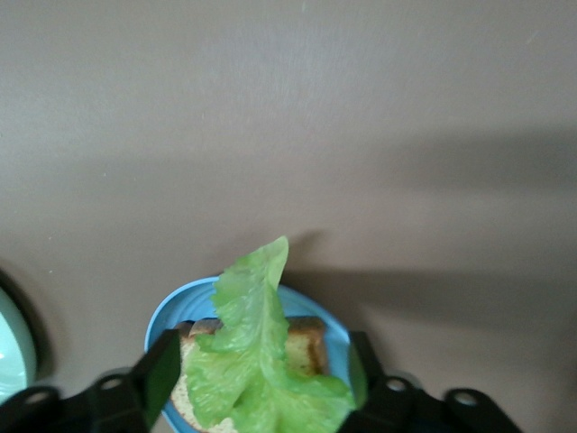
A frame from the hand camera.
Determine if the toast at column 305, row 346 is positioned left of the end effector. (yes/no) No.
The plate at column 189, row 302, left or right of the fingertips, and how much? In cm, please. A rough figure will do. Left by 6 cm.
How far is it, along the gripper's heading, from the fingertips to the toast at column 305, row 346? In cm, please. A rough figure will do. 7 cm.
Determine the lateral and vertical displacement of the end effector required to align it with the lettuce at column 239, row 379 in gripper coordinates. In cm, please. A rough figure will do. Left by 2 cm; down by 6 cm.
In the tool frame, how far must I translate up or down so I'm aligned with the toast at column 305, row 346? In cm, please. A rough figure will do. Down by 4 cm.
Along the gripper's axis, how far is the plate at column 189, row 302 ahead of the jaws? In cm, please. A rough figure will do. 10 cm.
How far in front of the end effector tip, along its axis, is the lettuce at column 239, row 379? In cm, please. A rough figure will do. 6 cm.
